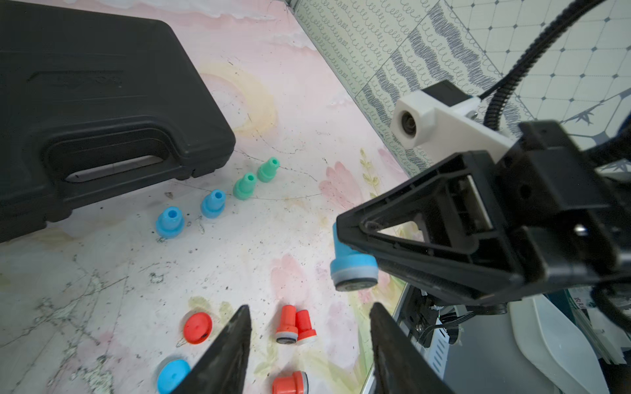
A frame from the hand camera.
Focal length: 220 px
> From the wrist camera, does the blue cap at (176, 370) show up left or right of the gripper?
left
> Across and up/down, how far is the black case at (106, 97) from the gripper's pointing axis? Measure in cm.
19.3 cm left, then 6.8 cm up
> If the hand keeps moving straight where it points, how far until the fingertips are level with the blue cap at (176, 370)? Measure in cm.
5.1 cm
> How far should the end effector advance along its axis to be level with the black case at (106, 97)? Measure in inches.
6.3 in
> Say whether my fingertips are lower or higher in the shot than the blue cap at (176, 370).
higher
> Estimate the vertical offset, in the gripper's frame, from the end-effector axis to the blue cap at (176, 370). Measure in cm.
14.3 cm down
